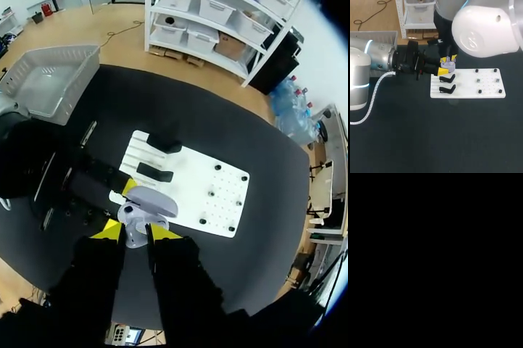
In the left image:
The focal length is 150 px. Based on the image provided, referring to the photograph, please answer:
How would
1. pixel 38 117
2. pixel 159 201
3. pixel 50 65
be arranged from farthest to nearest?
1. pixel 50 65
2. pixel 38 117
3. pixel 159 201

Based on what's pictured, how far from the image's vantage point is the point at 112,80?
32.5 cm

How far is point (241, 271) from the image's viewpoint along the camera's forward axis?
326 millimetres

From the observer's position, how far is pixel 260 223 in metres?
0.354

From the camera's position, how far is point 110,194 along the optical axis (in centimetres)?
28.2

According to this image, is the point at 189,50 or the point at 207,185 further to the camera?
the point at 189,50

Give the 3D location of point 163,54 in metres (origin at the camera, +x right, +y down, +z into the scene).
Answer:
(-0.039, -1.252, 1.261)

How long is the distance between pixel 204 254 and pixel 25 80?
763 mm

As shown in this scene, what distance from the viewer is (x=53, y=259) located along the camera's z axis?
0.758 feet

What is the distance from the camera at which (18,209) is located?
0.715 feet

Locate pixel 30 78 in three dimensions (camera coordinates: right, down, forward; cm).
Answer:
(-46.2, -33.3, 26.6)

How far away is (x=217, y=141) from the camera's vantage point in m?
0.356

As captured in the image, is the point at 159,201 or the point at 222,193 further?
the point at 222,193

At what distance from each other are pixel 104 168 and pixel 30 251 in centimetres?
35.0

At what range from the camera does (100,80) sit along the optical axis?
0.318 meters

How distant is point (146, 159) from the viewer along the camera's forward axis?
30.7 cm

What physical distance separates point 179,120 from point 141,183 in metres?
0.170

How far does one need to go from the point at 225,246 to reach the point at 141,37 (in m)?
2.130

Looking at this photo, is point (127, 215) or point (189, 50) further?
point (189, 50)

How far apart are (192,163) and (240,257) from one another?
0.277 m

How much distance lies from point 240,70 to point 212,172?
1595 millimetres

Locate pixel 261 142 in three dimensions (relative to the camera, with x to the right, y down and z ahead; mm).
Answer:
(261, -87, 391)

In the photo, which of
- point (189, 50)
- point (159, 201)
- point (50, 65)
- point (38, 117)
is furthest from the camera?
point (189, 50)
